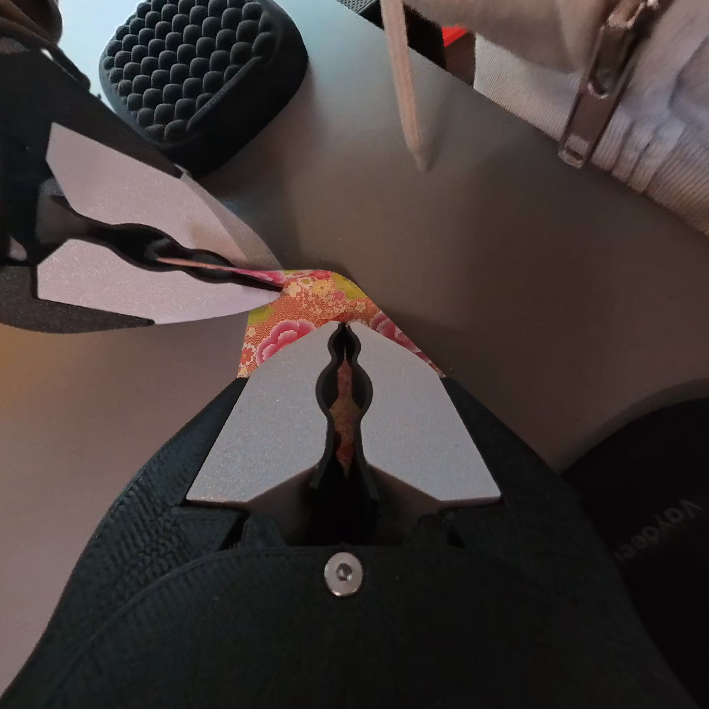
**Question:** What's the z-distance of point [345, 213] from the camera?
**Answer:** Depth: 16.5 cm.

**Question:** What is the distance between the camera and point [562, 491]?
**Answer:** Looks like 6.6 cm.

**Question:** Which is closer to where the photo was taken from, point [226, 58] or point [411, 336]?
**Answer:** The closer one is point [411, 336].

**Question:** distance from camera to point [185, 406]?
**Answer:** Looks like 16.5 cm.

**Question:** Please report the distance between the lens and point [284, 311].
**Answer:** Maybe 15.6 cm.

**Question:** I'd like the distance from the camera to point [7, 82].
**Answer:** Close to 10.0 cm.

